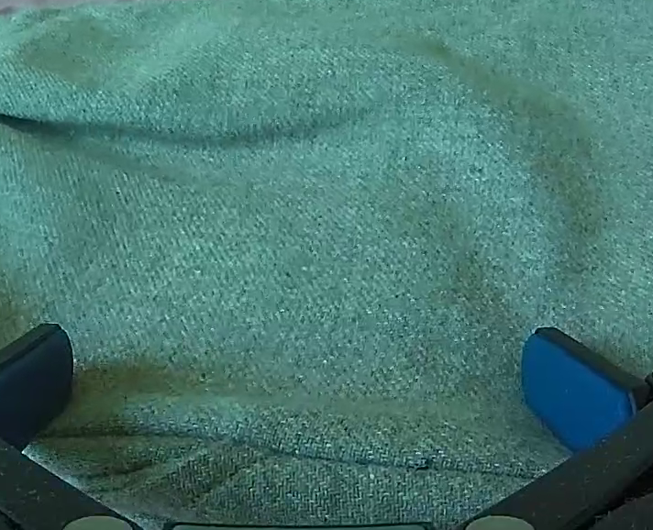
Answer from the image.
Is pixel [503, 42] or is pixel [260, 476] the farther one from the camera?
Pixel [503, 42], I'd say.

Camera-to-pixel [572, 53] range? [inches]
8.9 inches or so.

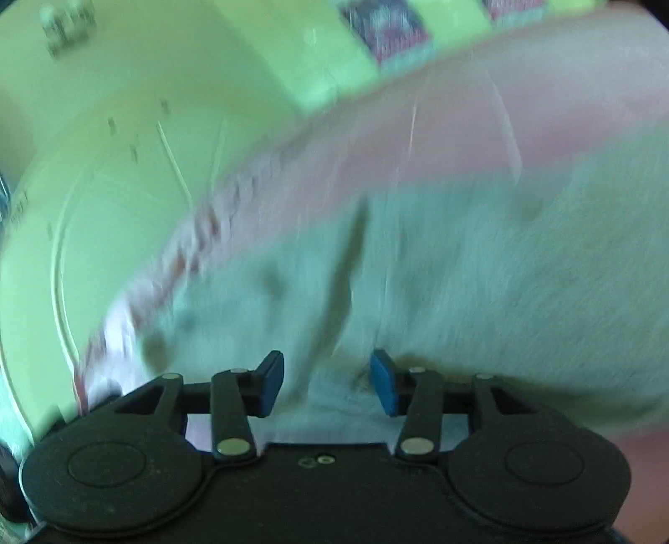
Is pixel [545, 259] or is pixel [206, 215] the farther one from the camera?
Pixel [206, 215], I'd say.

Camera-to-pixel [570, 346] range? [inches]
4.7 inches or so.

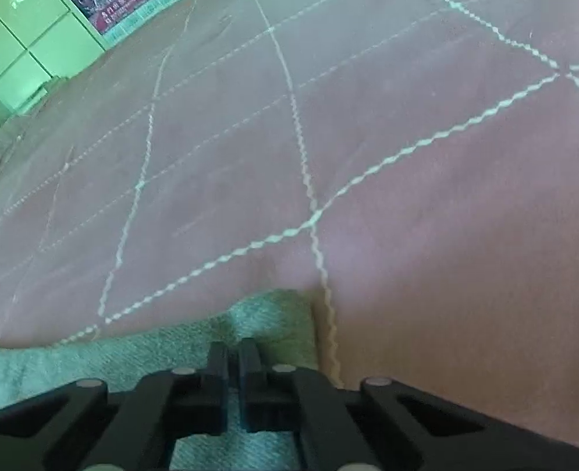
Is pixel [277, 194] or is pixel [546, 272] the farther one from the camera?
Pixel [277, 194], I'd say.

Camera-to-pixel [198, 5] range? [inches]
31.8 inches or so.

